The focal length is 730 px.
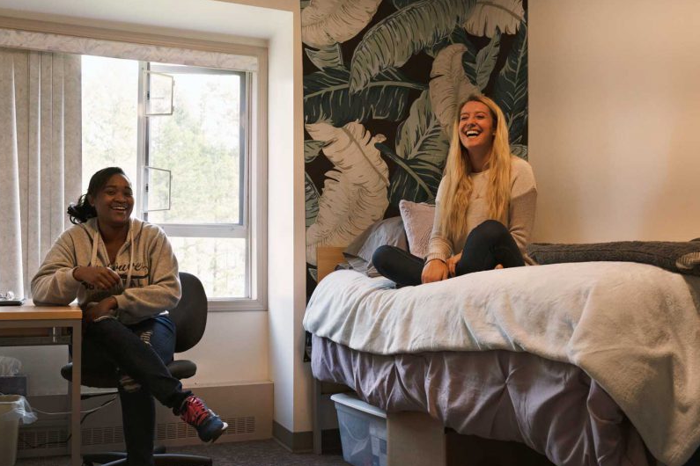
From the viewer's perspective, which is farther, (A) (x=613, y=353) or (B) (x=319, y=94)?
(B) (x=319, y=94)

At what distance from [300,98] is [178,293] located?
1.23 m

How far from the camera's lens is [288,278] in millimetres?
3393

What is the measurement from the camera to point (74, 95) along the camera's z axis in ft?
11.4

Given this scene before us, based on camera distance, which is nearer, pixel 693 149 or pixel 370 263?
pixel 693 149

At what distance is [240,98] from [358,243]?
1.12 metres

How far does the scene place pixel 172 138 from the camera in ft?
12.1

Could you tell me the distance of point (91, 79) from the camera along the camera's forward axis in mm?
3553

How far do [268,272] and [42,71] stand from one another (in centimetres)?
141

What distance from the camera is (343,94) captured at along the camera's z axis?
3490 millimetres

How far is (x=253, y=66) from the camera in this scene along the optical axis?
3.76 metres

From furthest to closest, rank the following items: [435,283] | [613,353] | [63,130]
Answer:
1. [63,130]
2. [435,283]
3. [613,353]

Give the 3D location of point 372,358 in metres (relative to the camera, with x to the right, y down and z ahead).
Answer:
(0.08, 0.42, 2.46)

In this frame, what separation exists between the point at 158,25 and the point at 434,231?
1.82m

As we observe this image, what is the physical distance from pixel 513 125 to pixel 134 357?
212 centimetres

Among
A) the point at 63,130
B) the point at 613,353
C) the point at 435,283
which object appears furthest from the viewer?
the point at 63,130

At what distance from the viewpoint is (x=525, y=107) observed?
11.3 feet

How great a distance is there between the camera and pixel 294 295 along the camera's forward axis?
3.32 m

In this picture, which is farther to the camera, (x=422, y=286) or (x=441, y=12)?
(x=441, y=12)

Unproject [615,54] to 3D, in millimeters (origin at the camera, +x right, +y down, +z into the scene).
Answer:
(1068, -716, 2940)

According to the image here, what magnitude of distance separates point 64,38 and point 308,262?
1523 millimetres

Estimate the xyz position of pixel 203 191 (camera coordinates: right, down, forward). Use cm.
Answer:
(-74, -21, 373)

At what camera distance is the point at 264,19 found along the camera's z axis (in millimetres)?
3500
